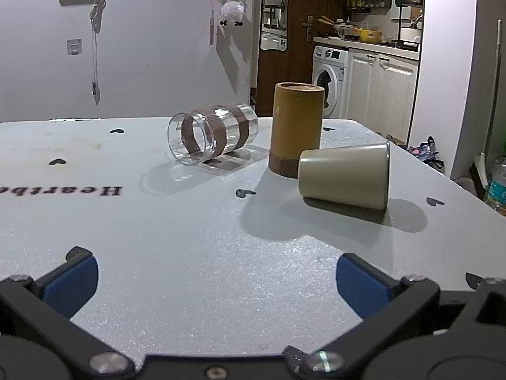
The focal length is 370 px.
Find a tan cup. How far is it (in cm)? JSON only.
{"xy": [342, 175], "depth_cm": 38.6}
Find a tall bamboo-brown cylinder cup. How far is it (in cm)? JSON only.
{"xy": [296, 101], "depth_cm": 46.0}
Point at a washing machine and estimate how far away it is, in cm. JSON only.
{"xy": [331, 63], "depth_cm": 284.5}
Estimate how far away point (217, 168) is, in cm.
51.2
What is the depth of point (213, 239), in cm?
34.4
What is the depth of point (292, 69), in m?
3.408
